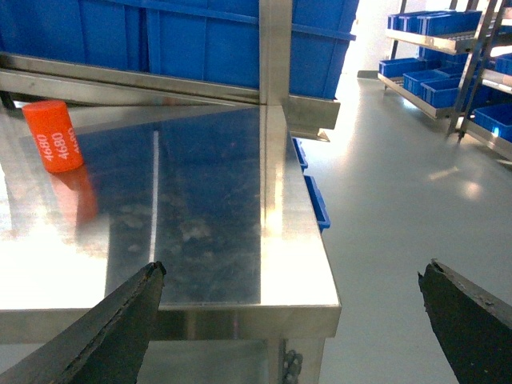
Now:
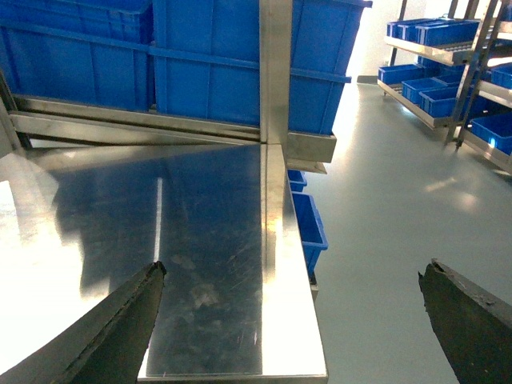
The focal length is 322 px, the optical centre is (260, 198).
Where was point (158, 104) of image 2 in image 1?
[151, 64]
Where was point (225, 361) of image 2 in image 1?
[216, 290]
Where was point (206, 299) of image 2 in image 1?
[196, 233]
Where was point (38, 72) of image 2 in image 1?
[22, 29]
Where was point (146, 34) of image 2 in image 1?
out of view
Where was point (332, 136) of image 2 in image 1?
[335, 100]
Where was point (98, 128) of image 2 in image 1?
[87, 87]
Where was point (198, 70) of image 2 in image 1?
[193, 26]
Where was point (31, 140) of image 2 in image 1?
[15, 101]
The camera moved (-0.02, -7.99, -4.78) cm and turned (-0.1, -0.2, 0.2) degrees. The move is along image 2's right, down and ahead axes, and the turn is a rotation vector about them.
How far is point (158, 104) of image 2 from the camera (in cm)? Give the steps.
Match in image 1: (151, 64)
Lens distortion: small
With the camera's turn undone = (151, 64) rotated by (0.1, 0.2, -0.2) degrees = (152, 64)
Parallax in y = 64 - 104 = -40 px
Pixels from centre = 64 - 198 = -134 px
Depth = (focal length * move down - pixels from centre * move ahead) / parallax = (322 * (-7.99) - (-134) * (-4.78)) / (-40) = (-2572.78 - 640.52) / (-40) = -3213.3 / (-40) = 80.3 cm
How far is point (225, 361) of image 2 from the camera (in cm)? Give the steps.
Match in image 1: (216, 290)
Lens distortion: small
With the camera's turn undone = (216, 290) rotated by (0.1, 0.2, -0.2) degrees = (217, 290)
Parallax in y = 290 - 361 = -71 px
Pixels from centre = 290 - 198 = 92 px
Depth = (focal length * move down - pixels from centre * move ahead) / parallax = (322 * (-7.99) - 92 * (-4.78)) / (-71) = (-2572.78 - (-439.76)) / (-71) = -2133.02 / (-71) = 30.0 cm
